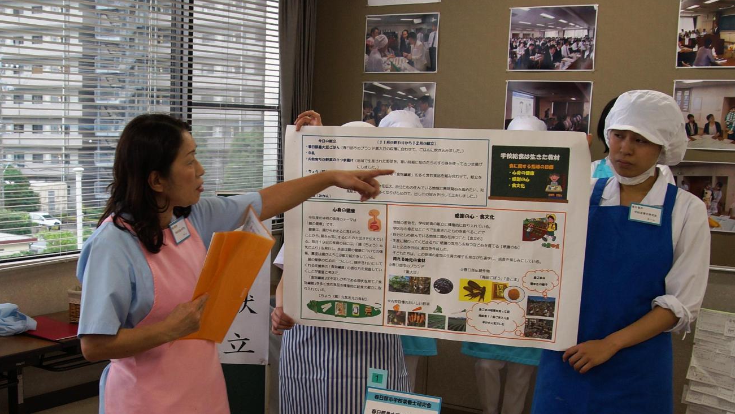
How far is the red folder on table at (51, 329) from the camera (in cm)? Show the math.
Endpoints: (35, 326), (77, 336)
Real span ≈ 18.5 cm
Span in pixels = √((77 - 35)² + (336 - 326)²) = 43 px
Focal length ≈ 870 px
Distance = focal length × real span / span in pixels = 870 × 18.5 / 43 = 374.3 cm
